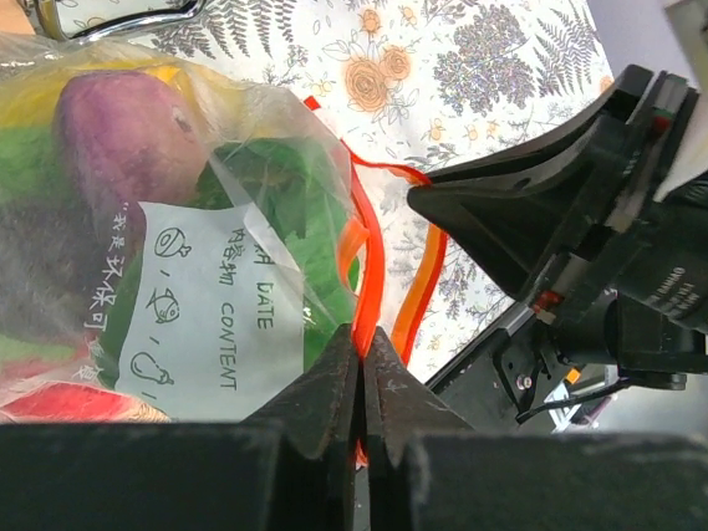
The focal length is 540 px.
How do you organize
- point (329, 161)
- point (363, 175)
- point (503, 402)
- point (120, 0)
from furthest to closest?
point (503, 402) > point (363, 175) > point (120, 0) > point (329, 161)

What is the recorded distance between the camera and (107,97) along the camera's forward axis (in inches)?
7.95

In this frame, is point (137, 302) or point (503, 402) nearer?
point (137, 302)

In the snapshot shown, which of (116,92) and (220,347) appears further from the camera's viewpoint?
(116,92)

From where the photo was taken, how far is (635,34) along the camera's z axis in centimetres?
63.0

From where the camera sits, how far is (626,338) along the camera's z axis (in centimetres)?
42.9

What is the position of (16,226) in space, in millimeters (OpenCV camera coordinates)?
(-128, -15, 206)

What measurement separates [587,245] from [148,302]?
16.4 cm

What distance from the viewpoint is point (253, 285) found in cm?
14.7

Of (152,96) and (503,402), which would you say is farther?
(503,402)

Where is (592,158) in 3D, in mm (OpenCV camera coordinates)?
(82, -37, 181)

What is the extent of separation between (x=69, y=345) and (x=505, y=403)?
38.3 centimetres

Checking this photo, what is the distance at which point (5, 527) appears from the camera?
0.030 metres

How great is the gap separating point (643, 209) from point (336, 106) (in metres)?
0.282

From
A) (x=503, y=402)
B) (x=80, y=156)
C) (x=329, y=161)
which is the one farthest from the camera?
(x=503, y=402)

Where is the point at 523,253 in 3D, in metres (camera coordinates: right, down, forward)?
(0.078, -0.006, 0.244)

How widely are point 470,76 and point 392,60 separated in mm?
93

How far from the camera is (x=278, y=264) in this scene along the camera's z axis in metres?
0.147

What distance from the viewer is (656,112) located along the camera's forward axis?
0.183 metres

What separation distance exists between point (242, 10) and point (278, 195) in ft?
0.898

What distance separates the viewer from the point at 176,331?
0.492ft

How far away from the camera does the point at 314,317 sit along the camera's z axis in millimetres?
145

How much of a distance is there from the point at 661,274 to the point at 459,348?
0.270 m
